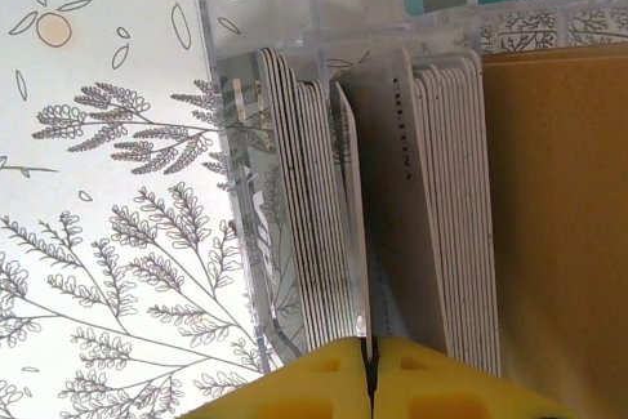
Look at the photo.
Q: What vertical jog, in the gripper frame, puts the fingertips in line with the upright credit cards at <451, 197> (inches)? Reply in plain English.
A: A correction of 1.2 inches up.
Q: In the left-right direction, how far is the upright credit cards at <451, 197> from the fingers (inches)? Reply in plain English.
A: 0.5 inches to the right, more or less.
